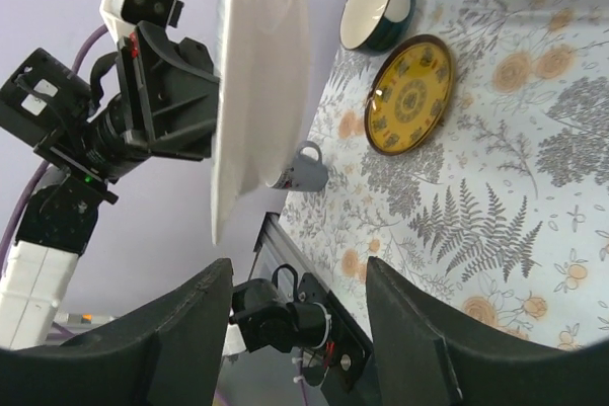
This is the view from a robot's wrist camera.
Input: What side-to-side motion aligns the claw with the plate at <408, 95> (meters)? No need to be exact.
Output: Best guess: 0.13 m to the right.
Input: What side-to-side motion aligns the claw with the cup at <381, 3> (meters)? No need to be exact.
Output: Best guess: 0.10 m to the right.
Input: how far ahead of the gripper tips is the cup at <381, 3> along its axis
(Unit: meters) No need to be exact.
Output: Still 0.43 m.
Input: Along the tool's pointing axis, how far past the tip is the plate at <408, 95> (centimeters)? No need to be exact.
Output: 36 cm from the fingertips.
